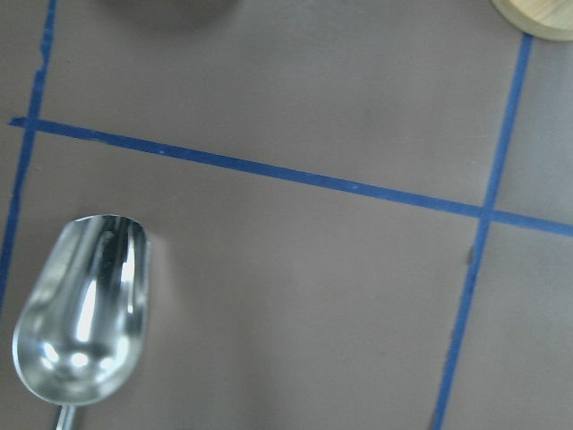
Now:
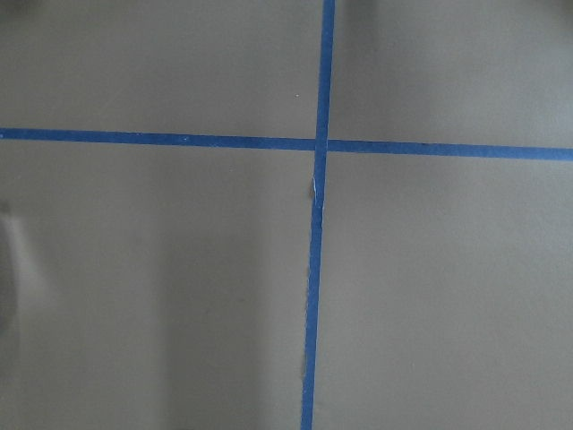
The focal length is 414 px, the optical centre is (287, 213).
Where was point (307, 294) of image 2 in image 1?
[448, 355]
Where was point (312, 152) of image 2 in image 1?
[477, 220]
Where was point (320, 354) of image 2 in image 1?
[450, 413]
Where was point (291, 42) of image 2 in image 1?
[475, 109]
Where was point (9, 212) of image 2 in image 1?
[157, 232]
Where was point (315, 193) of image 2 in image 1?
[472, 259]
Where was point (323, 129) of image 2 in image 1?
[491, 199]
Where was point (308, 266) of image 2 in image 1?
[453, 328]
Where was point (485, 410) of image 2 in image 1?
out of view
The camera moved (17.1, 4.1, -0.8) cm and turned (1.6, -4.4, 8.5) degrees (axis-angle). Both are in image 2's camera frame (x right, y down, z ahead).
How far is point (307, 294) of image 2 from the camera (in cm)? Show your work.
In image 1: (448, 355)
Lens distortion: small
Corrected for the turn = (448, 355) rotated by (-1.6, 4.4, -8.5) degrees = (509, 344)
Parallax in x = 509 - 307 = 202 px
Pixels from centre = 509 - 287 = 222 px
Depth = (focal length · move right - pixels from centre · move ahead) / parallax = (414 · 17.1 - 222 · (-0.8)) / 202 = (7079.4 - (-177.6)) / 202 = 7257 / 202 = 35.9 cm
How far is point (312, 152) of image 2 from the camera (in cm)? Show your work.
In image 1: (477, 220)
Lens distortion: small
Corrected for the turn = (477, 220) rotated by (-1.6, 4.4, -8.5) degrees = (517, 200)
Parallax in x = 517 - 312 = 205 px
Pixels from centre = 517 - 287 = 230 px
Depth = (focal length · move right - pixels from centre · move ahead) / parallax = (414 · 17.1 - 230 · (-0.8)) / 205 = (7079.4 - (-184)) / 205 = 7263.4 / 205 = 35.4 cm
